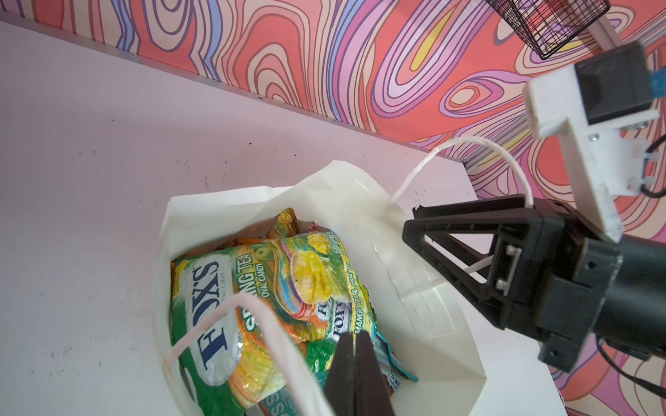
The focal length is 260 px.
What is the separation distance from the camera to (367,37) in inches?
20.52

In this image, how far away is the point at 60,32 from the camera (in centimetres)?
43.4

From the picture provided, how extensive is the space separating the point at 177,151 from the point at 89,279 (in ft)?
0.653

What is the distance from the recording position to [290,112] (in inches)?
23.18

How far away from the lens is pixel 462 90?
26.30 inches

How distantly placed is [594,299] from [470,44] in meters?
0.621

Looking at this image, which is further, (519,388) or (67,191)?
(519,388)

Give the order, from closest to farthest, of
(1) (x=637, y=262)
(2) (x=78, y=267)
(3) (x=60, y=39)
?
(1) (x=637, y=262)
(2) (x=78, y=267)
(3) (x=60, y=39)

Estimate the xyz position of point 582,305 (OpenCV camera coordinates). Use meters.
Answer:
(0.122, 0.044, 0.119)

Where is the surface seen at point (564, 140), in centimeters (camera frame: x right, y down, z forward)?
(13.0, -3.5, 13.5)

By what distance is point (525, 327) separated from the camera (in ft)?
0.476

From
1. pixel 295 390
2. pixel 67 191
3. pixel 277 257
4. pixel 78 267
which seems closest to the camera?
pixel 295 390

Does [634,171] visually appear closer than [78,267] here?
Yes

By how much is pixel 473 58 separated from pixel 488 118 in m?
0.243

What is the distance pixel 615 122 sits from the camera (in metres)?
0.117

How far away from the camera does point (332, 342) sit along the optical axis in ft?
0.601

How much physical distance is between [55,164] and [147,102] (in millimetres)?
151

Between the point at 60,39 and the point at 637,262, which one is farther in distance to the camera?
the point at 60,39

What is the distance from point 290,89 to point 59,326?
51.3 cm

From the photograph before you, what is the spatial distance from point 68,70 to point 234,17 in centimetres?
25.7

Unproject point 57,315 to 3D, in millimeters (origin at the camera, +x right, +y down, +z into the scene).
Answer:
(-288, 105, 293)

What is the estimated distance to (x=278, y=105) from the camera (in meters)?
0.597

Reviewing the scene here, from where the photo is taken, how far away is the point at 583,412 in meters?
0.615
